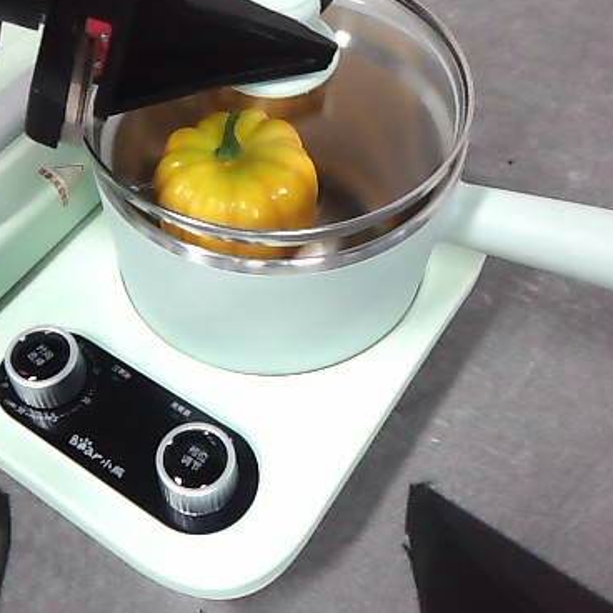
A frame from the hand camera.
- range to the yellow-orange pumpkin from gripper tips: 9.7 inches
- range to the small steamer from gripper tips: 7.3 inches
